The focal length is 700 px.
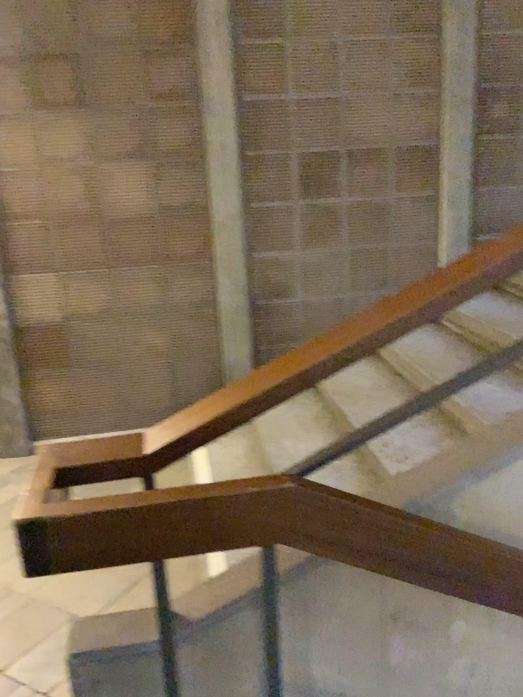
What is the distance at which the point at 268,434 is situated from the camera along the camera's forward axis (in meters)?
2.95

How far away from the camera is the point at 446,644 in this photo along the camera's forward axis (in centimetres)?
157

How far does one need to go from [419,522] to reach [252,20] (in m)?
2.78

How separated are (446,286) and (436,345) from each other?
77.6 inches

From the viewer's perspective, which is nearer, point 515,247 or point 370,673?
point 515,247

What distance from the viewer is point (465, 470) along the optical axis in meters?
1.49

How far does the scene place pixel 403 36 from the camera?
136 inches

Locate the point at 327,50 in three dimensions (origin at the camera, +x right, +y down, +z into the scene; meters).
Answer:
(0.32, -1.46, 3.41)

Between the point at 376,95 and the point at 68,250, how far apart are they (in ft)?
5.67

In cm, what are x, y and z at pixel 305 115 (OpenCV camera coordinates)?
(22, -116, 348)

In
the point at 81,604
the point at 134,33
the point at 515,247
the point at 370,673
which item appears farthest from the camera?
the point at 134,33

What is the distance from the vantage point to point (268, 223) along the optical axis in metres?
3.60

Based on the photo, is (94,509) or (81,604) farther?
(81,604)

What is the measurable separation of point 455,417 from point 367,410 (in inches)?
18.6

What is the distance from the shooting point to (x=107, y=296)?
3573 millimetres

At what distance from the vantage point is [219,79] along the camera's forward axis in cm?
335

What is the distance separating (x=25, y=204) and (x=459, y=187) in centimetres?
219

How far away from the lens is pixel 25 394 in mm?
3644

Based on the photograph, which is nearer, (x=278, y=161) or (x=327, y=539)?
(x=327, y=539)

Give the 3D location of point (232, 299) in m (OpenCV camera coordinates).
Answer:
(-0.15, -0.26, 3.65)

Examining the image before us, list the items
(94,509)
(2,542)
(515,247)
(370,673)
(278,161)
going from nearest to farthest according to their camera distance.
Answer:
(94,509) < (515,247) < (370,673) < (2,542) < (278,161)

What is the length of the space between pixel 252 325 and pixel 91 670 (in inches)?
95.0

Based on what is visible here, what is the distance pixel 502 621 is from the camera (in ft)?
4.97
